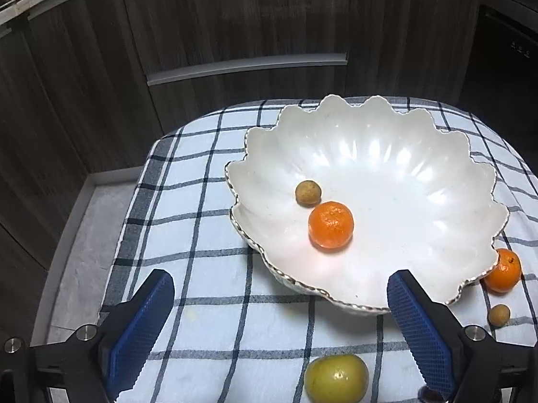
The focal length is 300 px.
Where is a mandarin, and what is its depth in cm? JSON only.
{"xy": [330, 222], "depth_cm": 26.5}
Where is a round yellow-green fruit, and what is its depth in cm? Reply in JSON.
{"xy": [336, 380], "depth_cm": 16.6}
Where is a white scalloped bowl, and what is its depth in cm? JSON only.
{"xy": [421, 202], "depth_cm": 31.6}
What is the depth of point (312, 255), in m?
0.28
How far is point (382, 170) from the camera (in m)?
0.35
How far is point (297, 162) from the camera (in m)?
0.35
